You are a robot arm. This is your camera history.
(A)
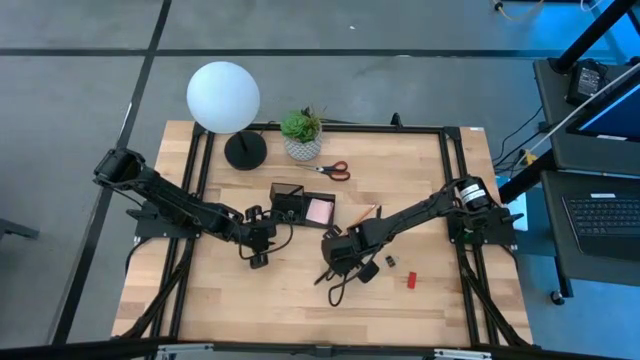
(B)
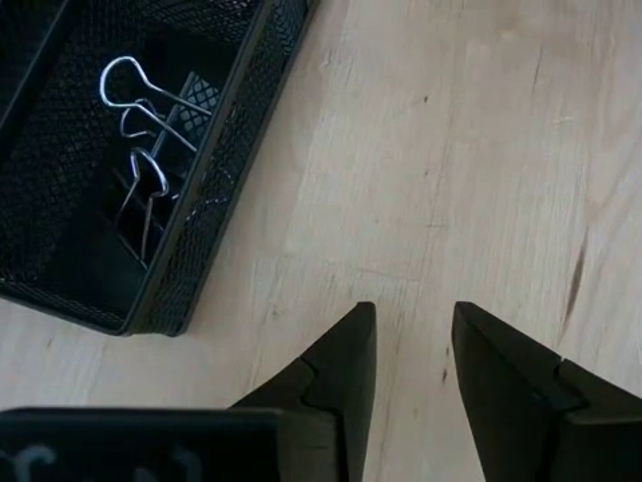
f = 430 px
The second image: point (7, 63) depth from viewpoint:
0.167 meters
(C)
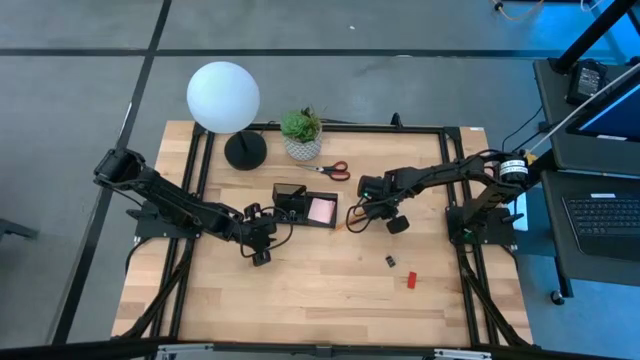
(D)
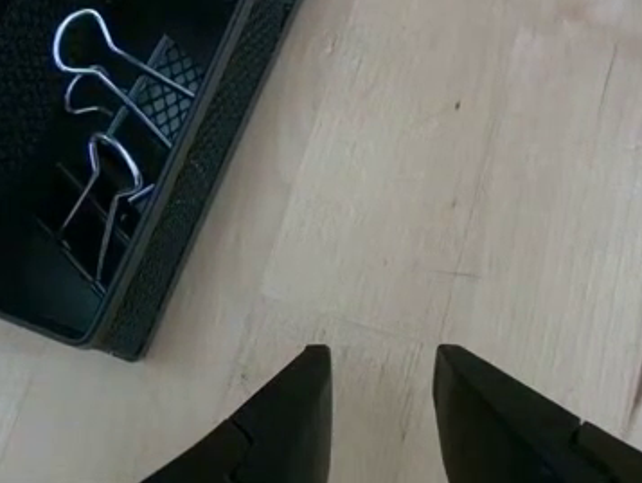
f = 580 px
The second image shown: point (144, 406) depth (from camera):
0.140 meters
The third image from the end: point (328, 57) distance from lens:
0.162 meters
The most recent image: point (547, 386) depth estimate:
0.141 meters
